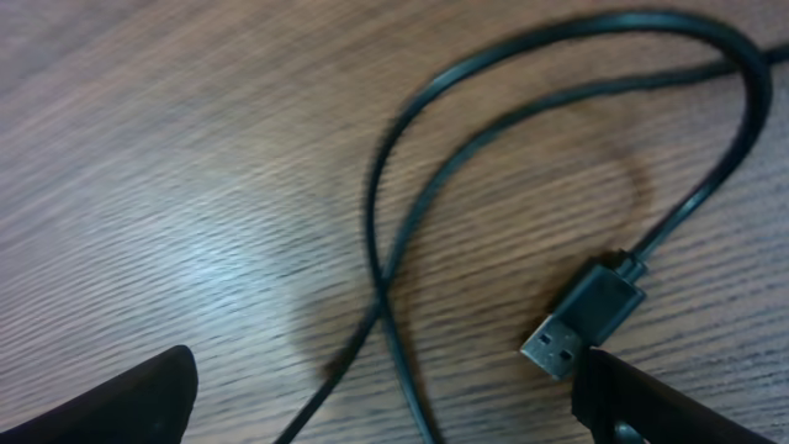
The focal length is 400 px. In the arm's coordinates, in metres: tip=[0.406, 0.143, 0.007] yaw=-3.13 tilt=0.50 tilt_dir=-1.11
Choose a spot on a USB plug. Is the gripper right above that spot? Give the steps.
USB plug: pixel (586, 320)
Where the gripper would land: (404, 346)
Gap right in the image ≈ 0.046 m
Gap up in the image ≈ 0.011 m
Image right, in the arm's axes = (cos(yaw), sin(yaw)) = (cos(-3.13), sin(-3.13)) = (-1.000, -0.012)
Image up, in the arm's axes = (-sin(yaw), cos(yaw)) = (0.012, -1.000)
Move = gap right * image right + gap up * image up = 0.046 * (-1.000, -0.012) + 0.011 * (0.012, -1.000) = (-0.046, -0.012) m
Target = tip + move = (0.406, 0.143) + (-0.046, -0.012) = (0.360, 0.131) m
Distance to move = sqrt((-0.046)^2 + (-0.012)^2) = 0.048 m
Lined up (within 0.02 m)? 0.048 >= 0.02, so no
